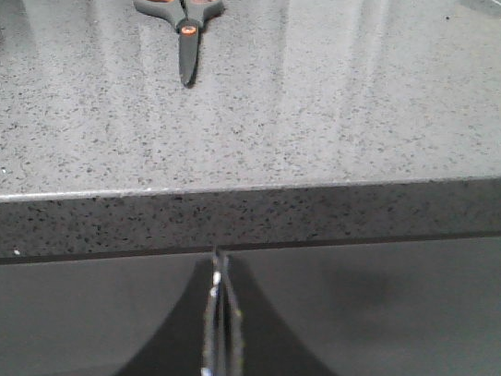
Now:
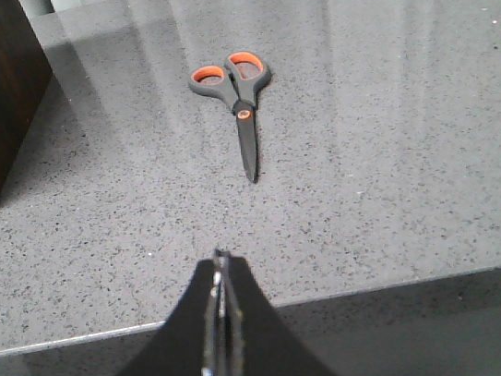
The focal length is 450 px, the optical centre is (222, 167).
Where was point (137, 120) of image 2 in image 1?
[69, 24]
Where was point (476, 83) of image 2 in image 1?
[426, 40]
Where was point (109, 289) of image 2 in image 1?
out of view
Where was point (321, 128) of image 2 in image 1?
[268, 55]
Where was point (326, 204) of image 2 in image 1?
[262, 113]
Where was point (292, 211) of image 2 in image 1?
[224, 114]
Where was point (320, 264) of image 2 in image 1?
[247, 160]
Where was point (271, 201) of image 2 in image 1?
[204, 105]
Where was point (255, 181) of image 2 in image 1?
[189, 86]
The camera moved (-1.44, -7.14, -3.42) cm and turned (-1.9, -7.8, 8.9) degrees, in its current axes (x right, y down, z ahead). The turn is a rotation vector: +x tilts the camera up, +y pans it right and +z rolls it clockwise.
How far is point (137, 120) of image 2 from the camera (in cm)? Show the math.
Match in image 1: (69, 24)
Lens distortion: small
Corrected for the turn = (69, 24) rotated by (1.9, 7.8, -8.9) degrees = (113, 33)
Disparity in y = 33 - 120 = -87 px
Pixels from centre = 33 - 167 = -134 px
Depth = (focal length * move down - pixels from centre * move ahead) / disparity = (450 * (-7.14) - (-134) * (-3.42)) / (-87) = (-3213 - 458.28) / (-87) = -3671.28 / (-87) = 42.2 cm
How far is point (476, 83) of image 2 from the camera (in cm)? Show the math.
Match in image 1: (426, 40)
Lens distortion: small
Corrected for the turn = (426, 40) rotated by (1.9, 7.8, -8.9) degrees = (482, -24)
Disparity in y = -24 - 83 = -107 px
Pixels from centre = -24 - 167 = -191 px
Depth = (focal length * move down - pixels from centre * move ahead) / disparity = (450 * (-7.14) - (-191) * (-3.42)) / (-107) = (-3213 - 653.22) / (-107) = -3866.22 / (-107) = 36.1 cm
